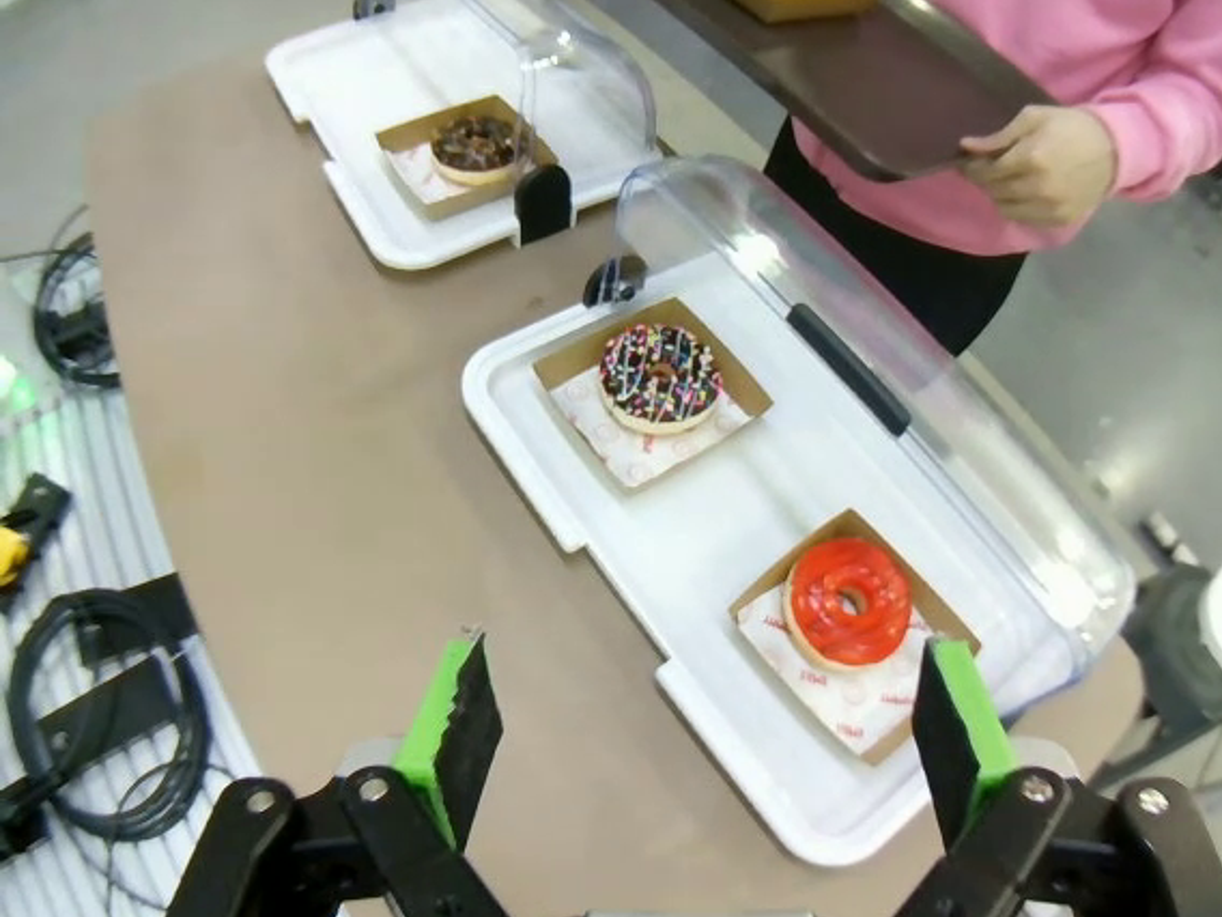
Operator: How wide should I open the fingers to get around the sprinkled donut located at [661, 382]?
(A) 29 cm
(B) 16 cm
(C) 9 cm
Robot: (C) 9 cm
